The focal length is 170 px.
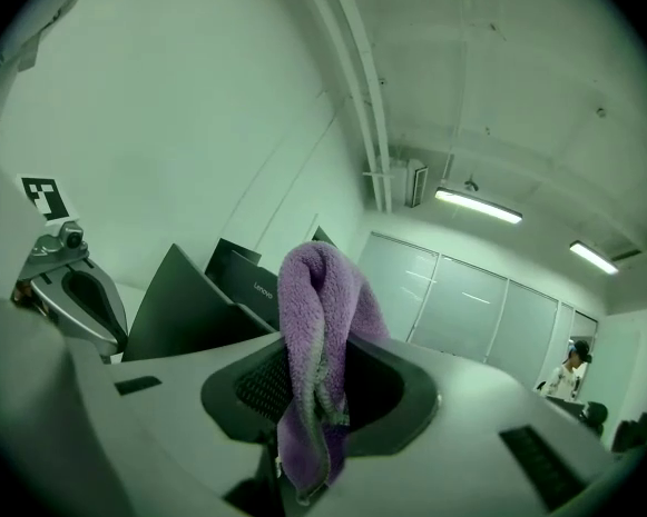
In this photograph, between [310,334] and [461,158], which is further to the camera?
[461,158]

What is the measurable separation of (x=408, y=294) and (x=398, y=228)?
1.08 m

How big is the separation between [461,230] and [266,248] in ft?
9.33

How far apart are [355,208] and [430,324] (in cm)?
205.8

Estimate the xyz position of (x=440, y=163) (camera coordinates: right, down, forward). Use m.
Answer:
(1.841, -1.449, 2.089)

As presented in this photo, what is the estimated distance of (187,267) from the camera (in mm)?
211

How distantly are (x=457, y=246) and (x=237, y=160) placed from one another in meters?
2.96

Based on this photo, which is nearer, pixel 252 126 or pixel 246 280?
pixel 246 280

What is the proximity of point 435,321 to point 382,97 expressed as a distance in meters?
3.07

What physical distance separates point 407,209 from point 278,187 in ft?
7.67

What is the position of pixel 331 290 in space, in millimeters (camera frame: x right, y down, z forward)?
(4, 17, 89)

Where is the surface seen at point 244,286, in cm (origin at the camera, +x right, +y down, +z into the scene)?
(-31.7, 11.5, 63.8)

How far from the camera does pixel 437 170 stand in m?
2.24

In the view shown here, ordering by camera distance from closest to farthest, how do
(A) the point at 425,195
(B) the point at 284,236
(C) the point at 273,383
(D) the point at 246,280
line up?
(C) the point at 273,383, (D) the point at 246,280, (B) the point at 284,236, (A) the point at 425,195

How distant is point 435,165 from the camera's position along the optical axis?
2.15m

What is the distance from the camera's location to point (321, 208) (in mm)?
1793

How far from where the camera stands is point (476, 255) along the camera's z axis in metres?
2.06

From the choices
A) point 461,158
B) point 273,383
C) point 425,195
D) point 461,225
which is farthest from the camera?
point 425,195

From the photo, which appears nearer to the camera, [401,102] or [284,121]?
[284,121]

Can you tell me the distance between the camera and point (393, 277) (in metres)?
2.47

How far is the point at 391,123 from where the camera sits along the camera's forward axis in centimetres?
183.3

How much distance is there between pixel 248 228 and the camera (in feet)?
3.70

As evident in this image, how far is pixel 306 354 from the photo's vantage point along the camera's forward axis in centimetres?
7.7
